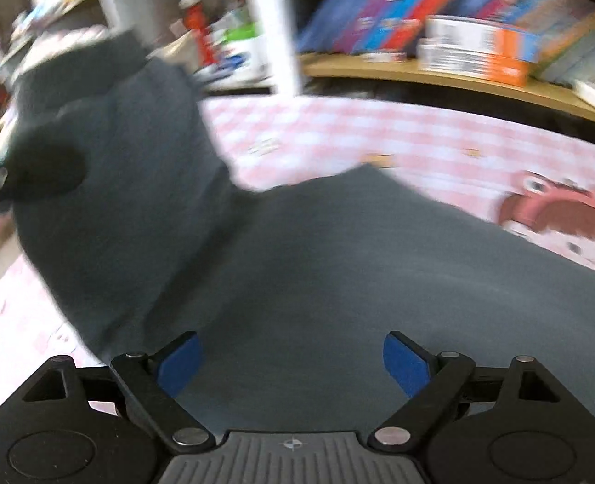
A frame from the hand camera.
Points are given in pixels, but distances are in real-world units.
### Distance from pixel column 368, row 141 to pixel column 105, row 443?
14.4 in.

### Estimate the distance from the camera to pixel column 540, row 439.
1.8 in.

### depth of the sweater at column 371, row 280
8.4 in.

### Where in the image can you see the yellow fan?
Yellow fan not found.

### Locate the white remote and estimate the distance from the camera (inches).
No white remote in view.

